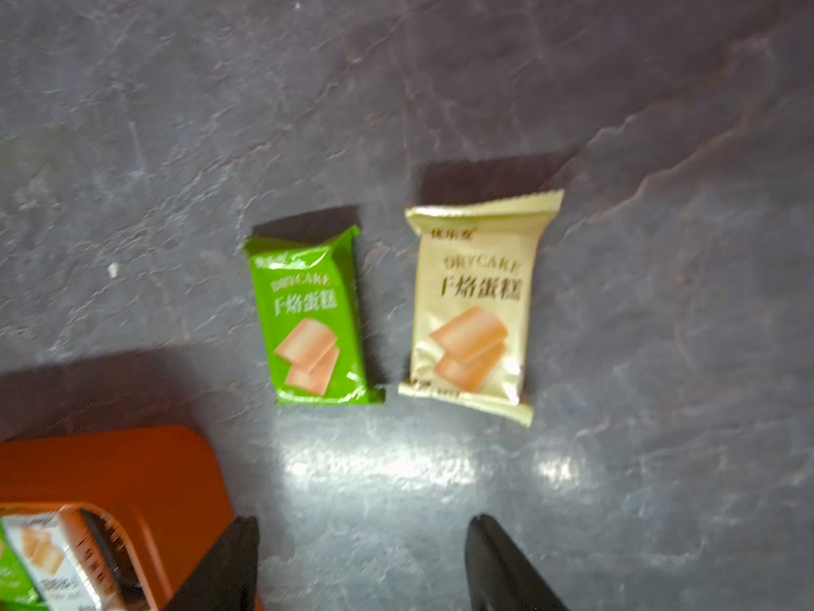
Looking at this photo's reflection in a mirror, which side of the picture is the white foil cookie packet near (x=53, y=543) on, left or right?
right
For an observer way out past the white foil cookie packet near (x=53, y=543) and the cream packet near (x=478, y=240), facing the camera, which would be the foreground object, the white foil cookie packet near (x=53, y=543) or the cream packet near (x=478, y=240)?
the white foil cookie packet
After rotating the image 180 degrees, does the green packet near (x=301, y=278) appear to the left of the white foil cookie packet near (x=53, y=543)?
yes
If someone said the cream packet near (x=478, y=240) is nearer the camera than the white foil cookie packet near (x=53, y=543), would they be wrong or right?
right
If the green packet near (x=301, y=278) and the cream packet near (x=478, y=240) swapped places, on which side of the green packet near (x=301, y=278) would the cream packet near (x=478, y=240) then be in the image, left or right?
left
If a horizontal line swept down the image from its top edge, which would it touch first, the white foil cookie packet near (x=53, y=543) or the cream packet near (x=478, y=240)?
the cream packet
